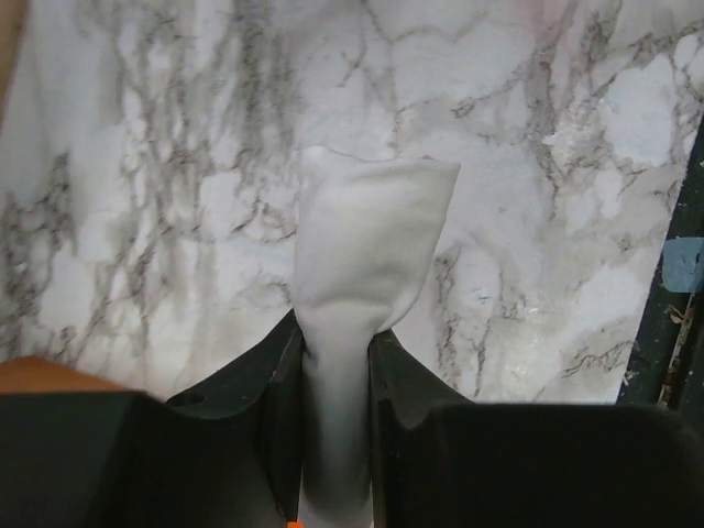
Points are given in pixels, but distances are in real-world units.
The point at 59,59 and the point at 328,408 are 31.5 centimeters apart.
The estimated depth of the point at 59,59 from the camera is 28.8 centimeters.
The photo places the point at 17,298 at a depth of 30.6 centimeters.
